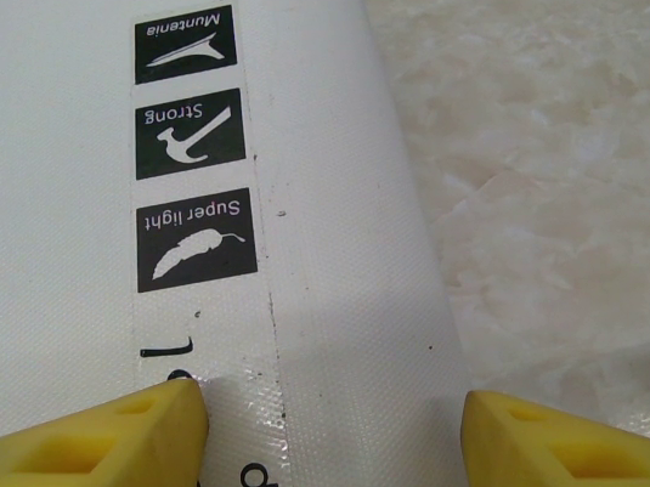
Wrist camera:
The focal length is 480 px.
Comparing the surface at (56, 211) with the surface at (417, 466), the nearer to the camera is the surface at (417, 466).
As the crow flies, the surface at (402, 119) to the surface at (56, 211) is 11 in.
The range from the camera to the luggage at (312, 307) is 5 in.
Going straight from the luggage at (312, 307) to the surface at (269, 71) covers 3 in.
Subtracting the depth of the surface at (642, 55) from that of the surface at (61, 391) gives -10 in.
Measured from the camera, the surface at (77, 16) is 6 in away.
